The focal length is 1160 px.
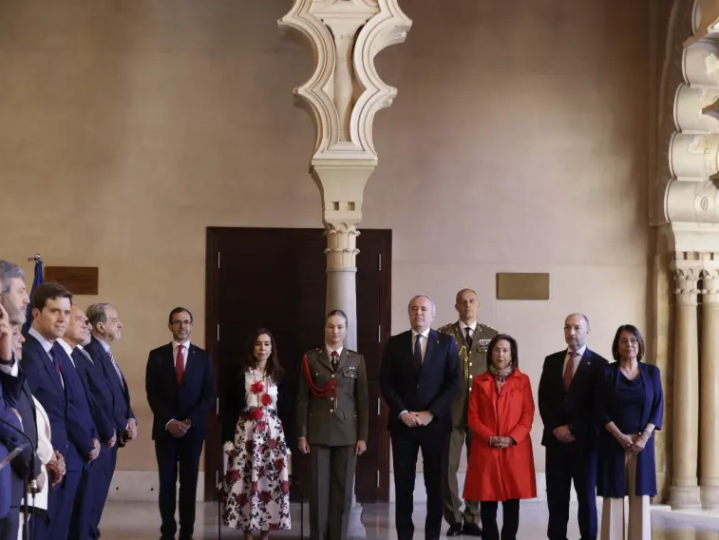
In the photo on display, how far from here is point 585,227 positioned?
36.0 ft

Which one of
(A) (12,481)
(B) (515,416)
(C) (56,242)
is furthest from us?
(C) (56,242)

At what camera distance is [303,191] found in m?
10.7

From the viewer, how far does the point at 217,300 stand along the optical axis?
34.8 ft

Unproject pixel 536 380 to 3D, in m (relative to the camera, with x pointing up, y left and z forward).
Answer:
(-1.02, -1.63, 10.78)

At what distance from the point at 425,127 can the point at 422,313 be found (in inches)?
134

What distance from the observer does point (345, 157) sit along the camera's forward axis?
840 centimetres

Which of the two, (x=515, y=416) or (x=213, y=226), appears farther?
(x=213, y=226)

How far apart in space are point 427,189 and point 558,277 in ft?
4.80

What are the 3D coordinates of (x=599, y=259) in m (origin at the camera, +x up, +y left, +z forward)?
(0.10, -2.25, 10.98)

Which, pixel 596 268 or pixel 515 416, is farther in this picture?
pixel 596 268

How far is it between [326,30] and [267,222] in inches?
103

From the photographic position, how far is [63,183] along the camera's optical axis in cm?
1053

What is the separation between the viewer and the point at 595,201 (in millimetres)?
11017

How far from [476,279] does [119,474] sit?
371 centimetres

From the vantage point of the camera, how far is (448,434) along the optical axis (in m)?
7.98

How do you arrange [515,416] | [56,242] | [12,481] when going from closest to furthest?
[12,481] < [515,416] < [56,242]

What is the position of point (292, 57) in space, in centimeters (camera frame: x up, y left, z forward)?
(196, 62, 1078)

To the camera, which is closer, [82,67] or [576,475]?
[576,475]

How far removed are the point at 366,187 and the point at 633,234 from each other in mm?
2580

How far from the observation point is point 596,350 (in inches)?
427

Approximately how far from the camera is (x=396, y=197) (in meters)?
10.8

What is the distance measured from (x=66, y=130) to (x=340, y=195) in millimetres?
3357
